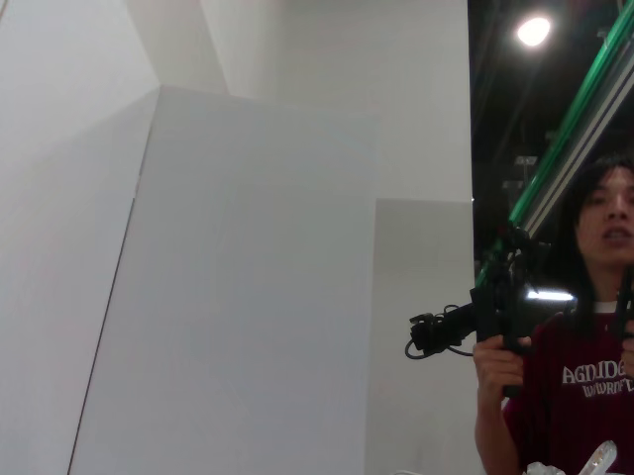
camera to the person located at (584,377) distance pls 1069 millimetres.
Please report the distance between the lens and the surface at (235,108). Approximately 1049 millimetres.
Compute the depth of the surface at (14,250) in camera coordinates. Approximately 642 millimetres.
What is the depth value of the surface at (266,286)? Approximately 921 millimetres.
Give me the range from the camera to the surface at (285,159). It's about 1018 millimetres away.
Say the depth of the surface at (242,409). It's 842 millimetres away.
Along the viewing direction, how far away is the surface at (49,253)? That's 712 millimetres.
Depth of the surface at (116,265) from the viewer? 901 millimetres from the camera.
